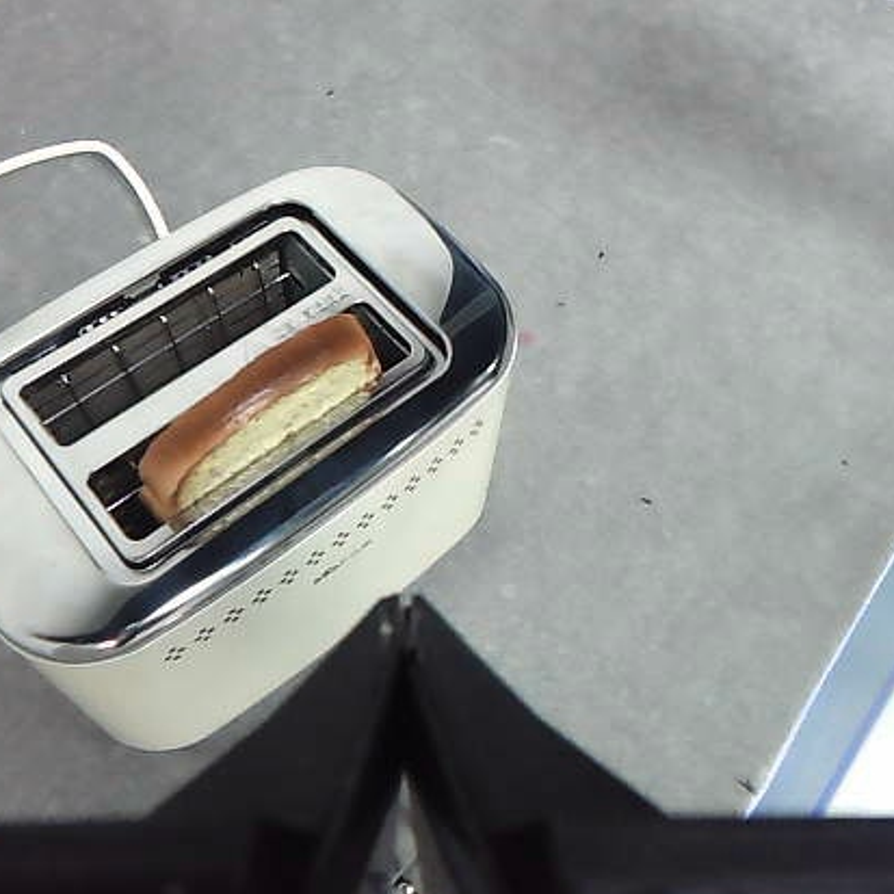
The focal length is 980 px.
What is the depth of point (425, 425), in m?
0.40
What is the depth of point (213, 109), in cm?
73.4
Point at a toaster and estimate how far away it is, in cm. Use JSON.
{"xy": [161, 628], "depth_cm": 35.9}
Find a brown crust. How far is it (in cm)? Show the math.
Pixel: (330, 343)
Endpoints: (142, 491), (363, 331)
Apparent size = sqrt((363 - 142)^2 + (491 - 331)^2) = 273 px
Real size ≈ 10.2 cm
Depth = focal length * real size / apparent size = 980 * 10.2 / 273 = 36.6 cm
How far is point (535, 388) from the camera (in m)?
0.62
